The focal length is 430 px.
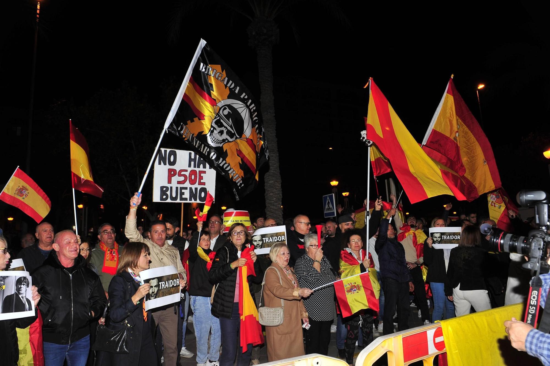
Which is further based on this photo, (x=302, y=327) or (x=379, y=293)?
(x=379, y=293)

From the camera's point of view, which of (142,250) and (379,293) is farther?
(379,293)

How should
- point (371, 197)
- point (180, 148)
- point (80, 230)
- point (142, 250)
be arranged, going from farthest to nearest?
point (371, 197), point (80, 230), point (180, 148), point (142, 250)

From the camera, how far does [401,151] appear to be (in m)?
6.78

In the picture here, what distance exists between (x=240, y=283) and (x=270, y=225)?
2.25m

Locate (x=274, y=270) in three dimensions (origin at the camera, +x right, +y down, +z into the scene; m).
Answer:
(-0.01, 1.20, 5.88)

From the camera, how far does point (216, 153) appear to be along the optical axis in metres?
7.57

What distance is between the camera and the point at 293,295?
5.66 m

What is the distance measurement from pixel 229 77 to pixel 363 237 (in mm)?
3905

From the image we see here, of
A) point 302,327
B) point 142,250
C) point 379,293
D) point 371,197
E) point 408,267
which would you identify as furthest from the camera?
point 371,197

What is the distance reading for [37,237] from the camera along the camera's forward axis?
22.9 feet

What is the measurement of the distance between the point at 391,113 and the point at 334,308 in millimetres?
3266

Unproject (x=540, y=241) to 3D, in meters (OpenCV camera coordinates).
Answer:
(1.81, 0.40, 2.94)

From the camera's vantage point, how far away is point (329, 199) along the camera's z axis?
1415 centimetres

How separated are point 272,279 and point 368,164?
2.46m

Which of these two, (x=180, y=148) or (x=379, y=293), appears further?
(x=180, y=148)

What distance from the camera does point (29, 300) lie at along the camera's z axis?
4.03 m

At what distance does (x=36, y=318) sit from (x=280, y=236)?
3668 mm

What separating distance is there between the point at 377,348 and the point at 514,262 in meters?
3.31

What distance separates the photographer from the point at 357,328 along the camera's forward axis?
7.11 m

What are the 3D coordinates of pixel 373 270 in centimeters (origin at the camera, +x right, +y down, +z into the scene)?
(163, 145, 714)

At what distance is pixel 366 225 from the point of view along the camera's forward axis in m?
6.36

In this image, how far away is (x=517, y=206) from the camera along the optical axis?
14.0 meters
